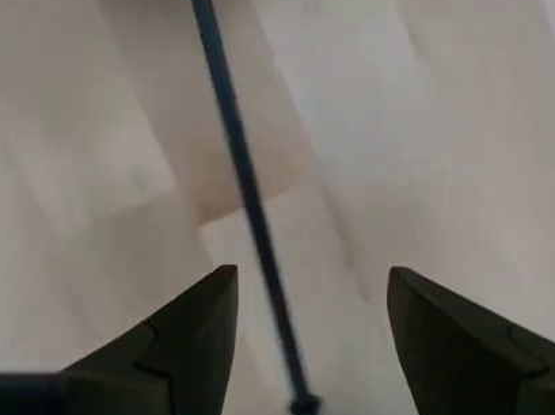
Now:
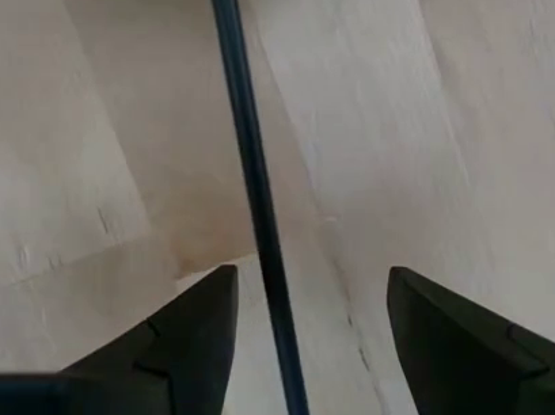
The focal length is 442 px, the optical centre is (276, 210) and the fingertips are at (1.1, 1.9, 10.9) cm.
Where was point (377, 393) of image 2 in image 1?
[377, 323]
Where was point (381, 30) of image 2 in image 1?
[362, 14]
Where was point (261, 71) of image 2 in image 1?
[259, 51]
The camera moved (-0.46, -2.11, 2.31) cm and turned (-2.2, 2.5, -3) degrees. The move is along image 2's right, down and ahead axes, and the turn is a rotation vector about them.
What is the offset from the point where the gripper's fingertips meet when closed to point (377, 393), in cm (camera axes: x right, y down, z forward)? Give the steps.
Match in image 1: (377, 323)
Lens distortion: small
With the camera's turn undone = (377, 323) rotated by (2.2, -2.5, 3) degrees = (351, 309)
Parallax in y = 309 - 393 = -84 px
Pixels from centre = 309 - 210 = 99 px
Depth = (focal length * move down - pixels from centre * move ahead) / parallax = (442 * (-2.11) - 99 * 2.31) / (-84) = (-932.62 - 228.69) / (-84) = -1161.31 / (-84) = 13.8 cm
Right of the camera = (x - centre x) * depth / focal length = (377 - 276) * 13.8 / 442 = 3.2 cm
Down from the camera = (y - centre y) * depth / focal length = (393 - 210) * 13.8 / 442 = 5.7 cm
From the fingertips = (right, down, depth) - fingertips = (3.2, 5.7, 13.8) - (1.1, 1.9, 10.9) = (2.1, 3.8, 2.9) cm
Would closing now pinch that exact spot? no
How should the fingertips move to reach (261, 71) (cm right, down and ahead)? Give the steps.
Match in image 1: (259, 51)
Lens distortion: small
With the camera's turn undone = (259, 51) rotated by (2.2, -2.5, 3) degrees = (248, 30)
Parallax in y = 30 - 71 = -41 px
Pixels from centre = 30 - 210 = -180 px
Depth = (focal length * move down - pixels from centre * move ahead) / parallax = (442 * (-2.11) - (-180) * 2.31) / (-41) = (-932.62 - (-415.8)) / (-41) = -516.82 / (-41) = 12.6 cm
Right of the camera = (x - centre x) * depth / focal length = (261 - 276) * 12.6 / 442 = -0.4 cm
Down from the camera = (y - centre y) * depth / focal length = (71 - 210) * 12.6 / 442 = -4.0 cm
From the fingertips = (right, down, depth) - fingertips = (-0.4, -4.0, 12.6) - (1.1, 1.9, 10.9) = (-1.5, -5.9, 1.7) cm
Would closing now pinch that exact spot? no
